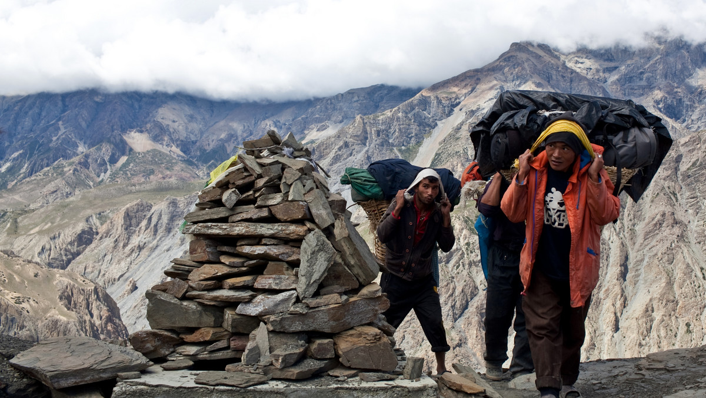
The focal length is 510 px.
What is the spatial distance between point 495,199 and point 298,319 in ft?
7.31

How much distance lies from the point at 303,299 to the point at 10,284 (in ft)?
243

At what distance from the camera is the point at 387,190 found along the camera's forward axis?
6398 millimetres

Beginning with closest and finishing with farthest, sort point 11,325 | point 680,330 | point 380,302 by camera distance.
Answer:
point 380,302 < point 11,325 < point 680,330

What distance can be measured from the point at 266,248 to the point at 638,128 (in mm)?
4018

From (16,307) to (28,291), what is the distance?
1001 centimetres

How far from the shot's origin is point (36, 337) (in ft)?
195

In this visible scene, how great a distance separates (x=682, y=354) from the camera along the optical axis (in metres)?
7.17

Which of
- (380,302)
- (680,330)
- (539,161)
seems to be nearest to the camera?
(539,161)

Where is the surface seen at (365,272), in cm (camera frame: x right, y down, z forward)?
(13, 79, 546)

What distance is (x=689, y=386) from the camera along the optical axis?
5340 millimetres

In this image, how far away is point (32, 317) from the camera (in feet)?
201

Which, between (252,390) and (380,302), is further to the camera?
(380,302)

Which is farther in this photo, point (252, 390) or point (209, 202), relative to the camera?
point (209, 202)

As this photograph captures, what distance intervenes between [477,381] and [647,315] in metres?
88.7

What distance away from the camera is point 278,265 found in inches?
208

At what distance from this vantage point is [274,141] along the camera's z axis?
656 centimetres

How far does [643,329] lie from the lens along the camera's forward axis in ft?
256

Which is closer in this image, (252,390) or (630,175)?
(252,390)

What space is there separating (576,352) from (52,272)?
8588 cm

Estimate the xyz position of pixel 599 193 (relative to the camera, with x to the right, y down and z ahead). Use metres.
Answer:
(2.00, -0.05, 4.12)

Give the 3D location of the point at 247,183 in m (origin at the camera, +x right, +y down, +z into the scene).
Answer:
(-1.19, -0.18, 5.73)

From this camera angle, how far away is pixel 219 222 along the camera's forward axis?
18.5 feet
